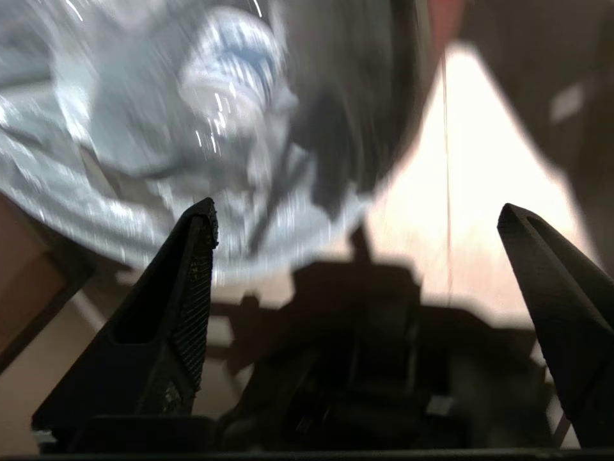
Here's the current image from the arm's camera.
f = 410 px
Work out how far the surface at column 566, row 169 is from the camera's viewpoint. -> approx. 42.7 centimetres
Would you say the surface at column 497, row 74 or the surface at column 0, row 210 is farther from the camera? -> the surface at column 0, row 210
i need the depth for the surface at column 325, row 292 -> approx. 64.2 centimetres
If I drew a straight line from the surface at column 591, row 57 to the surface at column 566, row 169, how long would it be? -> approx. 11.6 centimetres
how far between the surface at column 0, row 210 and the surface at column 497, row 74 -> approx. 68.6 centimetres
